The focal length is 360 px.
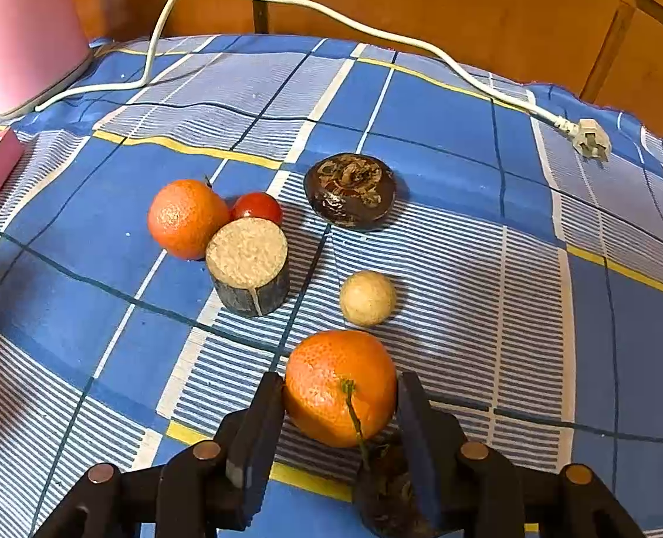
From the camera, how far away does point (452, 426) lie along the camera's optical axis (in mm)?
86

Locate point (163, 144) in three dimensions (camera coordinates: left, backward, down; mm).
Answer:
(115, -219, -86)

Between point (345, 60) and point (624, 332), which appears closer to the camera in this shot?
point (624, 332)

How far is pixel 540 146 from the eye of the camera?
24.1 centimetres

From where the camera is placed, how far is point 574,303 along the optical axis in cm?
16.3

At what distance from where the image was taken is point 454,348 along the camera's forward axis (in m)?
0.15

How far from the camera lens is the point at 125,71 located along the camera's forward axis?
0.954 feet

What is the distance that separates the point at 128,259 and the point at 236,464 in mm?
138

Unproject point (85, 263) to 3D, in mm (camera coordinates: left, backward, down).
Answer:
(134, -164, -5)

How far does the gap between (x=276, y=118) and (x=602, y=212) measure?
9.58 inches

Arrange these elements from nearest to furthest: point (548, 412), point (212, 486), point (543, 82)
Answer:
point (212, 486)
point (548, 412)
point (543, 82)

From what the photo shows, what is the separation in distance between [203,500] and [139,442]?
0.08 m

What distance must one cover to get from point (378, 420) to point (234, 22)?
443 millimetres

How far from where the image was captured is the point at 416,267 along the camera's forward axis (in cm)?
17.2

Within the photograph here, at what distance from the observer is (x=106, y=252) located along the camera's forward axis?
0.552ft

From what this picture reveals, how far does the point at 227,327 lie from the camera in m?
0.15

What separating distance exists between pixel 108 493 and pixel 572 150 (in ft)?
1.14

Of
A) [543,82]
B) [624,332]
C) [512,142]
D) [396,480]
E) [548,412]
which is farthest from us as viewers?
[543,82]

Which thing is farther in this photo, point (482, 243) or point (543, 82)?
point (543, 82)

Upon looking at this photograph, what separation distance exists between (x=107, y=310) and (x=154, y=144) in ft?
0.42

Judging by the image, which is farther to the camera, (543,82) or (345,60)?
(543,82)

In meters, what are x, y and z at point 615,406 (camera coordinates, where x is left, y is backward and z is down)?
(-0.144, -0.130, 0.068)

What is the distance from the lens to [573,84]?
291mm
